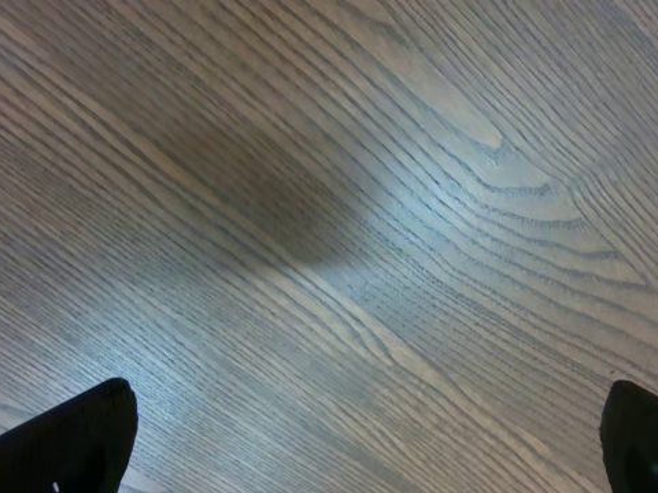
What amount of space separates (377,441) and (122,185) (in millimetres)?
205

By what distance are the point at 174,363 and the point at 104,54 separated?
0.16m

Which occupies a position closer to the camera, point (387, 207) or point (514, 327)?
point (387, 207)

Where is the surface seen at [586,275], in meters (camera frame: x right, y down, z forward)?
(0.152, 0.017, 0.251)

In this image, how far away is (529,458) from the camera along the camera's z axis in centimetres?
28.0

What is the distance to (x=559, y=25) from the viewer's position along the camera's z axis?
0.22 meters

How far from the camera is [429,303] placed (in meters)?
0.25

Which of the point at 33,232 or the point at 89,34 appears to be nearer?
the point at 89,34

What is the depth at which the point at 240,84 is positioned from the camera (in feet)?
0.72

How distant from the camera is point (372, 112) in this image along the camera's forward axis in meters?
0.23

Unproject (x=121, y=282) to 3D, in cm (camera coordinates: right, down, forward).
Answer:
(-10.8, 1.9, 24.0)

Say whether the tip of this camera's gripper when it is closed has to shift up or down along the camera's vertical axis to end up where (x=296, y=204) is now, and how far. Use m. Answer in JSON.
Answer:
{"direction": "up", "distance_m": 0.056}

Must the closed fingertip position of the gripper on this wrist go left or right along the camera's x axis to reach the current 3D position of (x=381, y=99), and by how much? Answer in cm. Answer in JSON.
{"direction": "right", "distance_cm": 2.1}

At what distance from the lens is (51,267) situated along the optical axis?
23.7 centimetres

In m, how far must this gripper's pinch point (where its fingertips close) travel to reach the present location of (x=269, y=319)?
0.16

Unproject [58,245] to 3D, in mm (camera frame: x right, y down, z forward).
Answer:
(-136, 0, 235)

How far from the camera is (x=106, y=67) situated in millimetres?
216

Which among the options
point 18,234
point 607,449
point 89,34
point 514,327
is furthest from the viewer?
point 514,327

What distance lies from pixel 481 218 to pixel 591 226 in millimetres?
67

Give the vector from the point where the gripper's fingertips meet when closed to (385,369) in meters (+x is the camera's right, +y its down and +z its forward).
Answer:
(0.027, 0.038, 0.164)

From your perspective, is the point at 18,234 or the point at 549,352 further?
the point at 549,352

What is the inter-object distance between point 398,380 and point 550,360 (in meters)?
0.10

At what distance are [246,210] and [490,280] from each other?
14.1 centimetres

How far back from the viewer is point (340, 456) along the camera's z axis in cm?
27.2

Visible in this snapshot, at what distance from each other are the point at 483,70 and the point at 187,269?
0.607ft

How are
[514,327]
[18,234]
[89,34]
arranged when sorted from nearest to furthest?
[89,34], [18,234], [514,327]

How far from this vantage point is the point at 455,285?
0.817ft
